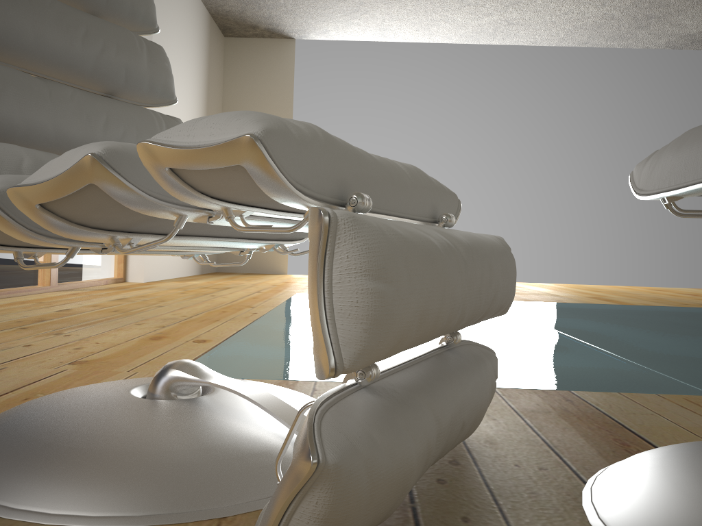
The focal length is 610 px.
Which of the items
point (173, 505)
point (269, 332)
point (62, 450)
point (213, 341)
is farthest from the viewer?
point (269, 332)

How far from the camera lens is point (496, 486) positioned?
2.32 feet

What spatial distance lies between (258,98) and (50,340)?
501cm

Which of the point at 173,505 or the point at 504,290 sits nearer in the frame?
the point at 173,505

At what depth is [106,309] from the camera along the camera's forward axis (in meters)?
2.45

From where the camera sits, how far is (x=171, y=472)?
0.63m

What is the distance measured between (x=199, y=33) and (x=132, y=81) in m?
4.64

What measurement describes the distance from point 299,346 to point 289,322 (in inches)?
20.7

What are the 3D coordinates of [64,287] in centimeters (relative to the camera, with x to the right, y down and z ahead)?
(-157, 23, 334)

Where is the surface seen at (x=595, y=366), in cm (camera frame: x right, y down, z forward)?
(61, 30, 152)

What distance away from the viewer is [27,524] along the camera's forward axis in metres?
0.57

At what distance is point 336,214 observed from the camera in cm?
44

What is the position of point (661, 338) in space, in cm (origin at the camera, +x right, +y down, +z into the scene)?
(107, 33, 210)

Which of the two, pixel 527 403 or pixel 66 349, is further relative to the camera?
pixel 66 349

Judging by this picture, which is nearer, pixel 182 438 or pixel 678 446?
pixel 182 438

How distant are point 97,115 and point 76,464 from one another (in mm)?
555

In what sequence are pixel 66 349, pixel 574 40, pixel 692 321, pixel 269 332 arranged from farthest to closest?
1. pixel 574 40
2. pixel 692 321
3. pixel 269 332
4. pixel 66 349

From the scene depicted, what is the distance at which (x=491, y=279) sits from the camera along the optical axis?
2.33 feet

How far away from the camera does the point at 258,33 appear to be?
618cm

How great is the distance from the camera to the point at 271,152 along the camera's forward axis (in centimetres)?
47

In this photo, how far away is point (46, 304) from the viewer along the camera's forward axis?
8.40 ft

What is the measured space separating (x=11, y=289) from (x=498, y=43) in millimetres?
5128

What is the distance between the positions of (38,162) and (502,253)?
61 centimetres
